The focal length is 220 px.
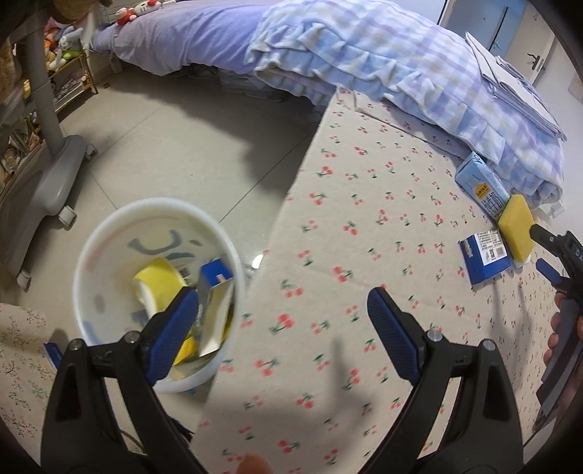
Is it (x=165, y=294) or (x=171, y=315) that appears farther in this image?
(x=165, y=294)

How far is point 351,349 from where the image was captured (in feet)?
0.512

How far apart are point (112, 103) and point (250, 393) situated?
130.1cm

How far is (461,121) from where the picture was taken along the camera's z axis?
231 mm

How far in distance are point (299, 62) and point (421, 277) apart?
387 millimetres

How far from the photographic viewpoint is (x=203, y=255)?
0.986ft

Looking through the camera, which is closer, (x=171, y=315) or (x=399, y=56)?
(x=171, y=315)

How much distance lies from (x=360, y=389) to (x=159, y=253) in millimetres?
294

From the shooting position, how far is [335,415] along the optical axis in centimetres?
13.0

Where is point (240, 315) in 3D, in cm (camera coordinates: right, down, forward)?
(-3.2, 6.6, 16.2)

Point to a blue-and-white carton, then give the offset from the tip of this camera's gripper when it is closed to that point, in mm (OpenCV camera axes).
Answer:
(215,292), offset (-62, 23, 64)

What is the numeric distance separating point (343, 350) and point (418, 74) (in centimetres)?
37.8

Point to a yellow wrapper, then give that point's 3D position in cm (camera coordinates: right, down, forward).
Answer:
(157,284), at (-15.7, 6.9, 24.3)

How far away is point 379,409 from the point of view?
132 mm

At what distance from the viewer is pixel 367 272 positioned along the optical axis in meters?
0.187

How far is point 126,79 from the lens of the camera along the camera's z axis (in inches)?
34.35

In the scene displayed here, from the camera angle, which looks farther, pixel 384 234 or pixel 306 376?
pixel 384 234

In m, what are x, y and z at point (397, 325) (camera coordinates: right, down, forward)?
(0.046, 0.039, 0.077)

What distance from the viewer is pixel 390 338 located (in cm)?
8.0
